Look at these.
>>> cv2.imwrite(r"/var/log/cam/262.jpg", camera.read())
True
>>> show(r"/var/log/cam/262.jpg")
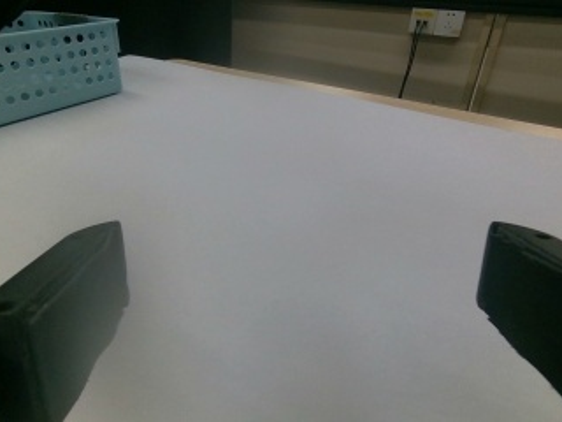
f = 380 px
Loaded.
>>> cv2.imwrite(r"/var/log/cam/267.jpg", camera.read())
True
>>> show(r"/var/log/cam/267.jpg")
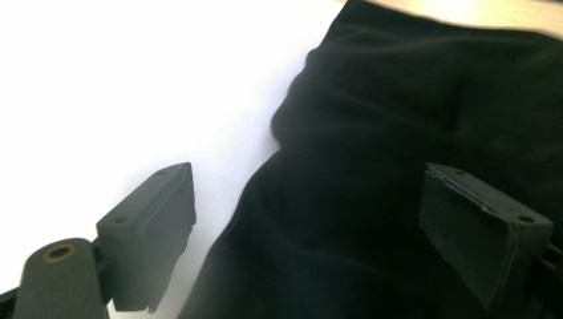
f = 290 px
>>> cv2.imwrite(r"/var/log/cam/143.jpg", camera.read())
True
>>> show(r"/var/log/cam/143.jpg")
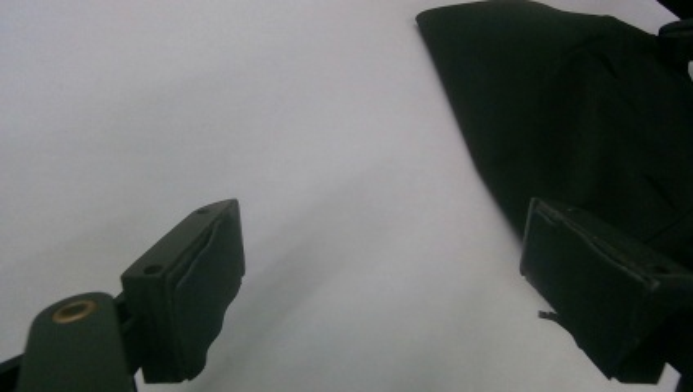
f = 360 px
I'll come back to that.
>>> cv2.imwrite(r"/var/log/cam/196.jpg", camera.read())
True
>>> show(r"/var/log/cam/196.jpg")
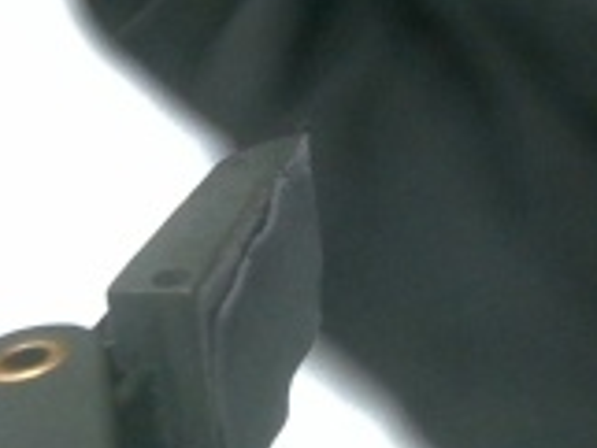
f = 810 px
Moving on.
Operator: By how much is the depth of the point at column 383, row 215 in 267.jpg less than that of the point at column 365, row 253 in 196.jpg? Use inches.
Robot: 4.3 inches
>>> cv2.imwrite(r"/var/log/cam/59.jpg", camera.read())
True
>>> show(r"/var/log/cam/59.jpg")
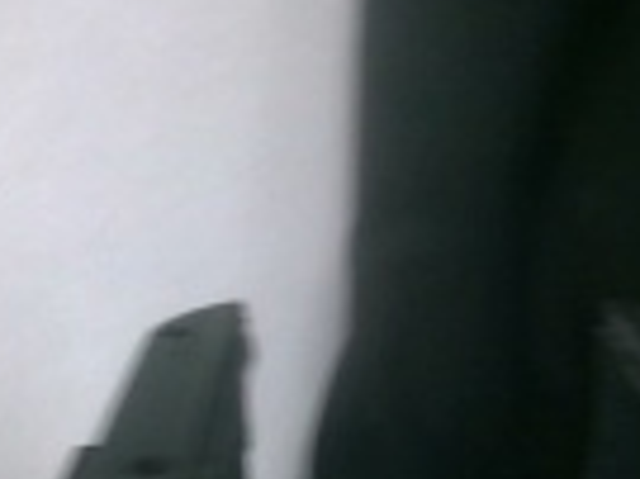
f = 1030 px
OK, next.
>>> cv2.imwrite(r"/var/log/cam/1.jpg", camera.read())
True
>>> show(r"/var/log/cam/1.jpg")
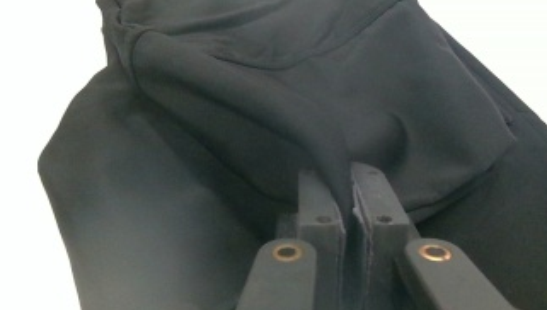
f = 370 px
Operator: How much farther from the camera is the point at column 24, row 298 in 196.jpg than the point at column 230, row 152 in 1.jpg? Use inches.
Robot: 2.5 inches
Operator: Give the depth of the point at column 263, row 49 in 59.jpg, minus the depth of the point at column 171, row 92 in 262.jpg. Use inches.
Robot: -12.1 inches
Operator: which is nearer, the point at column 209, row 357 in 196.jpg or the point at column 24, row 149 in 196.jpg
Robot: The point at column 209, row 357 in 196.jpg
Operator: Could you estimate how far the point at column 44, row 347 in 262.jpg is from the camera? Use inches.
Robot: About 2.3 inches
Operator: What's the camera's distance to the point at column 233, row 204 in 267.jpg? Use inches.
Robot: About 5.3 inches
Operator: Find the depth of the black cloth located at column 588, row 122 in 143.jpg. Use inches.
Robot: About 9.2 inches
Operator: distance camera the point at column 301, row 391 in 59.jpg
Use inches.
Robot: About 4.8 inches
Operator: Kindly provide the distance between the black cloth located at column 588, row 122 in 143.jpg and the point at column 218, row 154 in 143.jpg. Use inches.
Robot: About 9.2 inches
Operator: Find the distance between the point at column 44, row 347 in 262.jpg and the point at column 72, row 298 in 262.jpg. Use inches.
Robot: About 0.4 inches
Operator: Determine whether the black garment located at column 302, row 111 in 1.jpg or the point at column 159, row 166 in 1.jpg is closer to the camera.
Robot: The black garment located at column 302, row 111 in 1.jpg
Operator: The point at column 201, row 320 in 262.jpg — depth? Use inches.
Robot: About 7.2 inches
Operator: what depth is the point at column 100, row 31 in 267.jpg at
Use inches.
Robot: About 8.4 inches
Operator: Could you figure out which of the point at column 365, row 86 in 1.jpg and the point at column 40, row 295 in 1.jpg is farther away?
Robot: The point at column 365, row 86 in 1.jpg
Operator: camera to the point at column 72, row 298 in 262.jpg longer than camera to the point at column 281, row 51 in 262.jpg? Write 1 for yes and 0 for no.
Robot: 0
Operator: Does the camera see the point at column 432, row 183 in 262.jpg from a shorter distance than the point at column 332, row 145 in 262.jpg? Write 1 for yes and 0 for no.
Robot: 1
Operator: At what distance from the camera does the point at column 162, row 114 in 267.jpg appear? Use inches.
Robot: About 6.6 inches
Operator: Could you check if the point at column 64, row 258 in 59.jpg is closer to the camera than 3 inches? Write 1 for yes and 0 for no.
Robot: 0
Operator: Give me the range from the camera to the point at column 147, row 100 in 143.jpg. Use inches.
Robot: About 6.3 inches
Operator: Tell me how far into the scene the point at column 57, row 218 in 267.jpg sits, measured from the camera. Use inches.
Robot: About 5.4 inches
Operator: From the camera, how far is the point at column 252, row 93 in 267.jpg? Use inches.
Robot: About 6.9 inches
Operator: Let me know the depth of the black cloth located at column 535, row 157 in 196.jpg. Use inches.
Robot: About 10.1 inches
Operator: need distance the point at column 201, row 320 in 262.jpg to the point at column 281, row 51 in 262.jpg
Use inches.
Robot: About 63.2 inches
